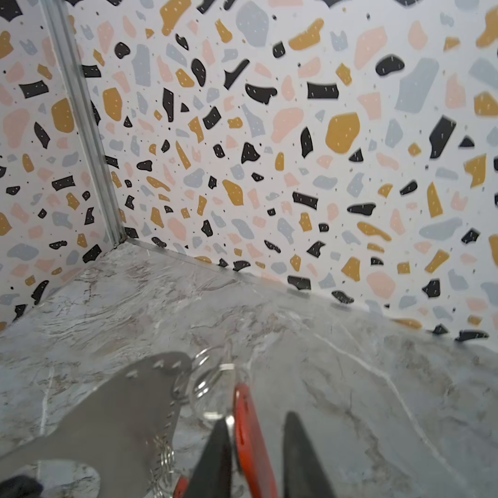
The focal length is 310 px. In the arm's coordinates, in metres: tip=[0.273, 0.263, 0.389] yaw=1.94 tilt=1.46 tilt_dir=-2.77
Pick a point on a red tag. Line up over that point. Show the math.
Red tag: at (253, 458)
Going straight down, the gripper lands at: (254, 430)
Gap right in the image ≈ 0.000 m
Gap up in the image ≈ -0.011 m
Image right, in the arm's axes = (cos(yaw), sin(yaw)) = (cos(1.94), sin(1.94)) = (-0.361, 0.933)
Image up, in the arm's axes = (-sin(yaw), cos(yaw)) = (-0.933, -0.361)
Move = gap right · image right + gap up · image up = 0.000 · (-0.361, 0.933) + (-0.011) · (-0.933, -0.361) = (0.010, 0.004) m
Target = tip + move = (0.273, 0.263) + (0.010, 0.004) = (0.283, 0.267) m
Length of the move = √(0.010² + 0.004²) = 0.011 m
Lined up already (within 0.02 m)? 0.011 < 0.02, so yes
